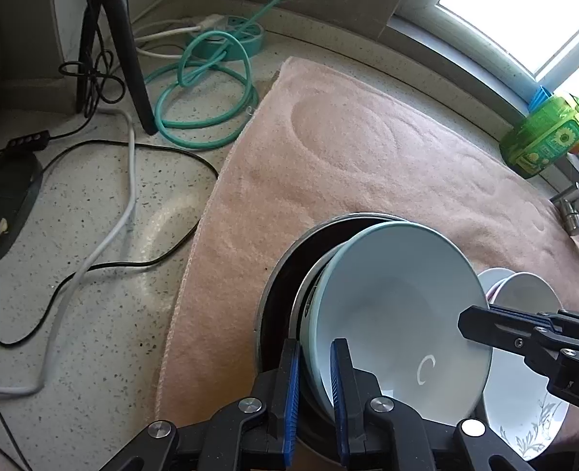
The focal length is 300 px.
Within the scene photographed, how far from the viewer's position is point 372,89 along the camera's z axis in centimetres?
33.3

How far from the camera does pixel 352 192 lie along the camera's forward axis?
247mm

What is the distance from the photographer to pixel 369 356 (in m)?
0.14

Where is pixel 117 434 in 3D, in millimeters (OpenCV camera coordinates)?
(-127, 134, 149)

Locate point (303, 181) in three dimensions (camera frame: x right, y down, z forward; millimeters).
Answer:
(11, -44, 238)

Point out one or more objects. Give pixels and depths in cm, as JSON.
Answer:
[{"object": "pink towel", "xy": [368, 157], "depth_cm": 27.1}]

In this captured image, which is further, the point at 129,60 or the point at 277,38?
the point at 277,38

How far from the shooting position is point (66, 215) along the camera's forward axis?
0.682 ft

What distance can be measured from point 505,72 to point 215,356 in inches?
26.96

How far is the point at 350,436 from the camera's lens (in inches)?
2.38

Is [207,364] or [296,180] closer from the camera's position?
[207,364]

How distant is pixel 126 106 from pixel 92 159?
0.07 metres

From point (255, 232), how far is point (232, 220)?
18mm

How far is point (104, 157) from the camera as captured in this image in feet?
0.79

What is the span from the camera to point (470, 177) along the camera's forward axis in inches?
12.27

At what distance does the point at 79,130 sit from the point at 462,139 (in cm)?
46.7

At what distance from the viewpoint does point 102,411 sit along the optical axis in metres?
0.15
